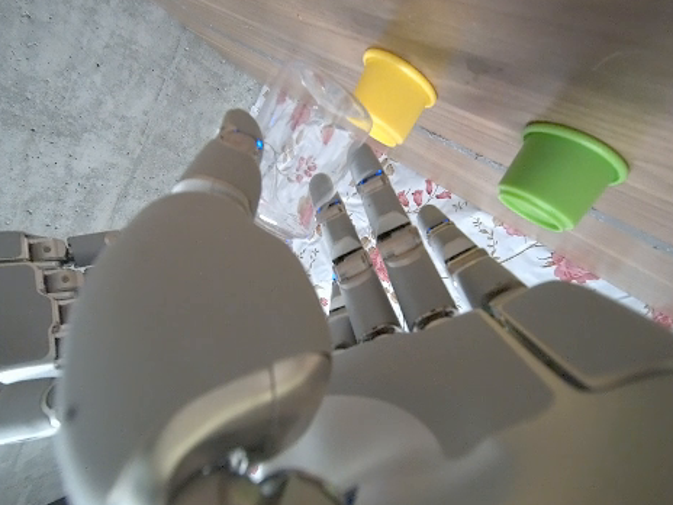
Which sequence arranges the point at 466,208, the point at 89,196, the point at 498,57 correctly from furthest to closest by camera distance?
the point at 89,196
the point at 466,208
the point at 498,57

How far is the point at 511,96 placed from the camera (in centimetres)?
15.5

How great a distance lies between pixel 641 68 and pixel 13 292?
298mm

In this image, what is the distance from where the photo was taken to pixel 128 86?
63.1cm

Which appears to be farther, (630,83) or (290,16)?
(290,16)

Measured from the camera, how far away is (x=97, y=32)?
22.09 inches

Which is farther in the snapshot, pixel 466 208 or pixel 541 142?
pixel 466 208

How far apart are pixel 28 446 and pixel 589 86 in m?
1.356

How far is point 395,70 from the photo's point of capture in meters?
0.193

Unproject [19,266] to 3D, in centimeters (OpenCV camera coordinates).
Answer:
(-19.3, 0.8, 18.7)

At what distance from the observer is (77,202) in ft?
2.184

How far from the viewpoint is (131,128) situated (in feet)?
2.197

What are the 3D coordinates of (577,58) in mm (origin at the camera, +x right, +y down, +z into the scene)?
(78, -58, 110)

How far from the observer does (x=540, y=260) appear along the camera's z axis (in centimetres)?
46.8

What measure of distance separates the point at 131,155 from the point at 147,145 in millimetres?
40

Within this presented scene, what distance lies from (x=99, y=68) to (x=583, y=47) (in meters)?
0.752

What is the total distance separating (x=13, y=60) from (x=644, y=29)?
2.520 ft

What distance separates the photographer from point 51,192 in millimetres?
624

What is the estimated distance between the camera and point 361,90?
0.205 meters

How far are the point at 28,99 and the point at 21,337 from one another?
0.584 meters

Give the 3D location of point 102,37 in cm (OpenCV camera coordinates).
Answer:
(-42.3, -35.6, 56.8)

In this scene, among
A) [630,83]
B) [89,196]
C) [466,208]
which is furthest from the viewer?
[89,196]

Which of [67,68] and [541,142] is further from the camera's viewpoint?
[67,68]
